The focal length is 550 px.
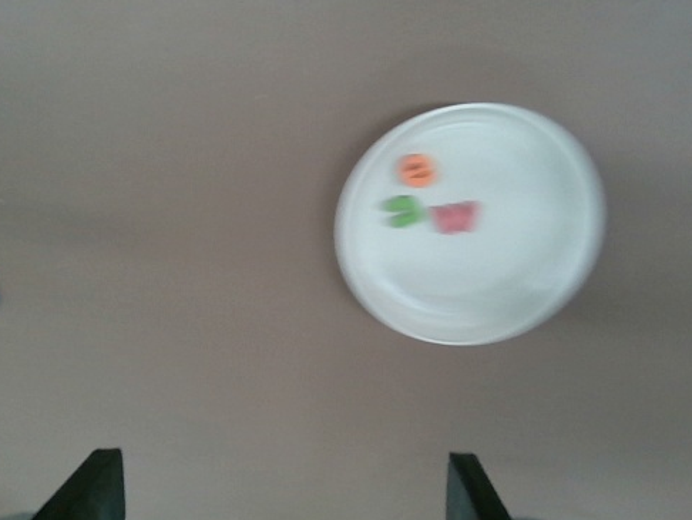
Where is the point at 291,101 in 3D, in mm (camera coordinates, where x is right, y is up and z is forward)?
(-42, 121, 420)

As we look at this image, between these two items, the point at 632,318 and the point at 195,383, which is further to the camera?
the point at 195,383

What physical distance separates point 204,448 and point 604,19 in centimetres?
50.9

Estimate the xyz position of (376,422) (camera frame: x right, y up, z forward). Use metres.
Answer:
(0.029, -0.156, 0.530)

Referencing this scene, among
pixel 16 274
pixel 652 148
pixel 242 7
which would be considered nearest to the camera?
pixel 242 7

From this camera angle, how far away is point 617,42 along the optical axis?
40.1 cm

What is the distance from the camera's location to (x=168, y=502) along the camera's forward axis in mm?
575

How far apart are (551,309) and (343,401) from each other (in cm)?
20.5

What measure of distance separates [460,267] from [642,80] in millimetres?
192

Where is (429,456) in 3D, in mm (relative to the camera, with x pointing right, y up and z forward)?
(82, -194, 543)

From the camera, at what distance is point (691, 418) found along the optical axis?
517 millimetres

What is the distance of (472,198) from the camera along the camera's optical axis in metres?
0.442

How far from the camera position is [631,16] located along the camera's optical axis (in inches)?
15.54

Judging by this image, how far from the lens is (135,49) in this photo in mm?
407

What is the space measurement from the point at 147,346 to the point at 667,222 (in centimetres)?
46.0

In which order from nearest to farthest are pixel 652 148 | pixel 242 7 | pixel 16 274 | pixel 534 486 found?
pixel 242 7, pixel 652 148, pixel 16 274, pixel 534 486

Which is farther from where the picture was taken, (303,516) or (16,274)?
(303,516)

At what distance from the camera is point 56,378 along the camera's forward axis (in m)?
0.520

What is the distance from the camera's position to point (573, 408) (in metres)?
0.518

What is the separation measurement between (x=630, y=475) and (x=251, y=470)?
0.375 meters

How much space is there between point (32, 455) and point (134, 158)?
1.131ft

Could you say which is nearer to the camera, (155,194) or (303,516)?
(155,194)

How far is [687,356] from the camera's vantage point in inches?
19.46
